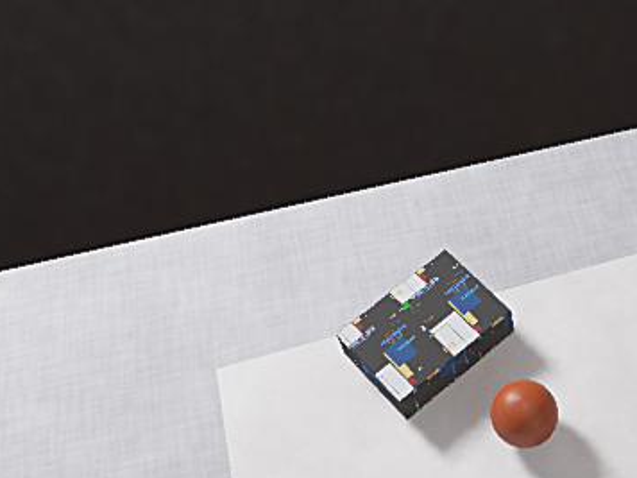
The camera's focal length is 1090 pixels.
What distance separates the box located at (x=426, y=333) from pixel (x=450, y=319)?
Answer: 1.8 centimeters
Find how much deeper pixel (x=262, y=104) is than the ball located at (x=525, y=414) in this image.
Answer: 51.7 centimeters
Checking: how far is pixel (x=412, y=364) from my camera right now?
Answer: 69.8 centimeters
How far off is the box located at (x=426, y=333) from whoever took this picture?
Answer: 70.8 centimeters
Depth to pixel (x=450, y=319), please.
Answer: 71.0 centimeters
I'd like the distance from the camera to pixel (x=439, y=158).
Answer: 127.1 centimeters
